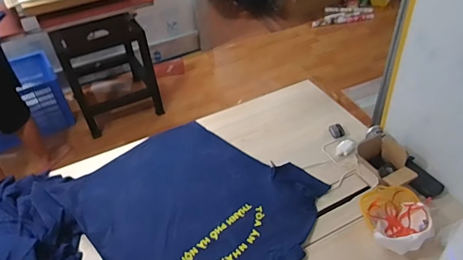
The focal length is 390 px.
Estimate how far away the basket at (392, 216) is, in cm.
107.0
